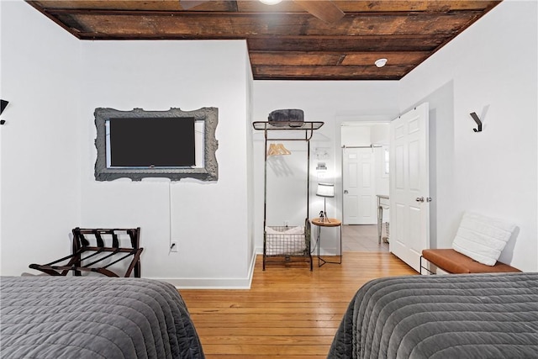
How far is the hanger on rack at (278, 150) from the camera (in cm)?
345.5
